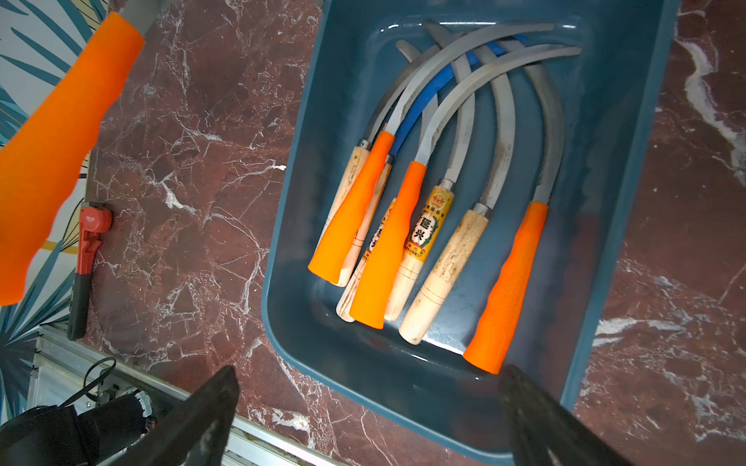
How far across, left or right, is the orange handle at 485,353 from the jaws? (in mm)

right 103

how much do we shift the wrist sideways to center the fingers on the blue tray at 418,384
(in mm)

right 46

Compute the depth of the blue tray in camera coordinates. (in mm)

235

